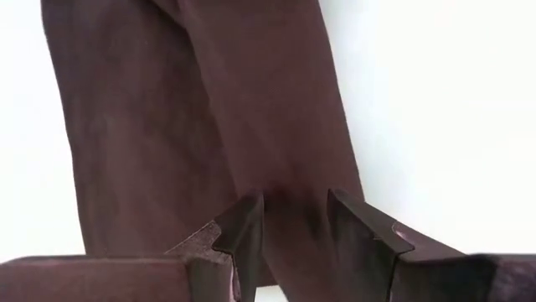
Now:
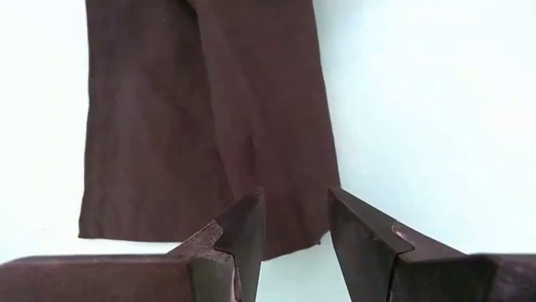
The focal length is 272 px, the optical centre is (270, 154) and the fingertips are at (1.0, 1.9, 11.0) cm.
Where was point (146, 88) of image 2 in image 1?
[138, 128]
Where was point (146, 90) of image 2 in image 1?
[138, 130]
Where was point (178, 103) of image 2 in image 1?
[178, 141]
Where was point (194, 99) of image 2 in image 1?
[196, 134]
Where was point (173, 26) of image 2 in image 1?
[158, 48]
